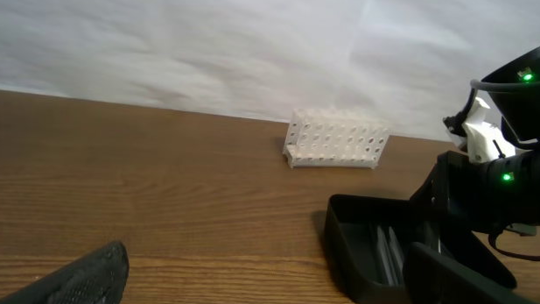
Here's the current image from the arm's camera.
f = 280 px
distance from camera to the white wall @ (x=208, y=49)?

Close to 21.9 in.

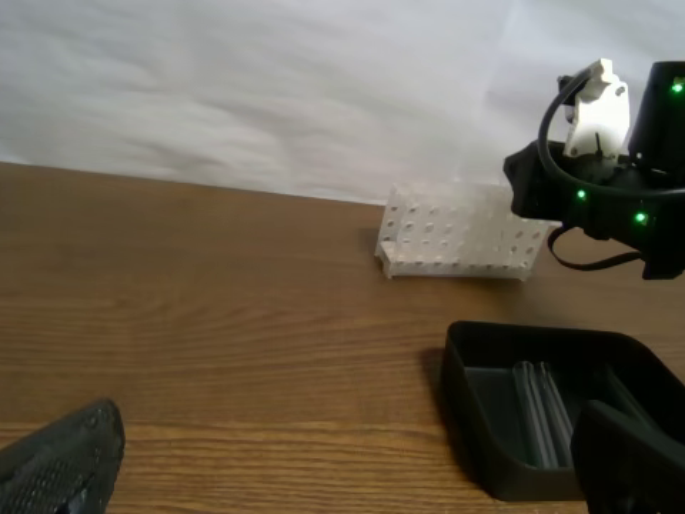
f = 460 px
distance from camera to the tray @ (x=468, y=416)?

Close to 12.7 in.

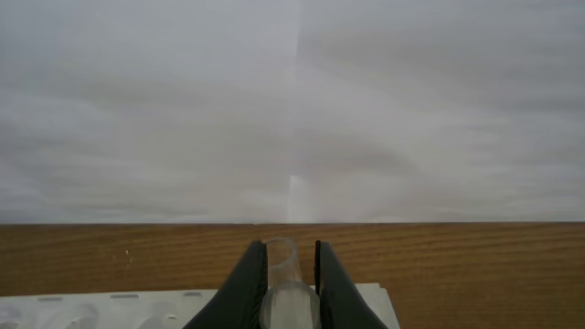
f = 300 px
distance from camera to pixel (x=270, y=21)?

Close to 8.3 in.

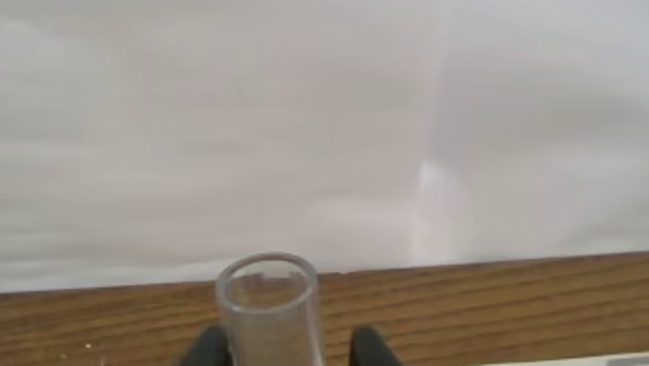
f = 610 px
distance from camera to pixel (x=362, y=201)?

Close to 11.0 in.

